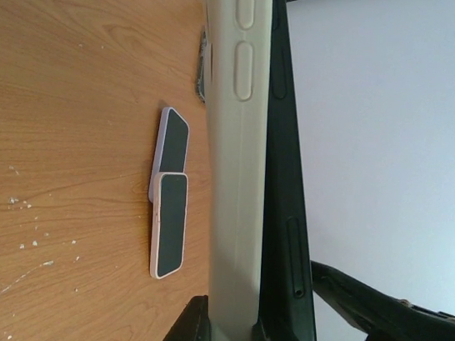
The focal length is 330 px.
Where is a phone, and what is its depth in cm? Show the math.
Position in the image: (170, 203)
Opposite edges: (166, 275), (171, 172)
Size in pixels = sqrt((171 - 166)^2 + (275 - 172)^2) = 103 px
Real size: about 15.0 cm
Depth = focal length * real size / size in pixels = 330 * 15.0 / 103 = 48.1 cm
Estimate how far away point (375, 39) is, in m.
0.64
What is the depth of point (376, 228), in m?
0.68
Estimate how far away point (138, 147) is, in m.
0.44
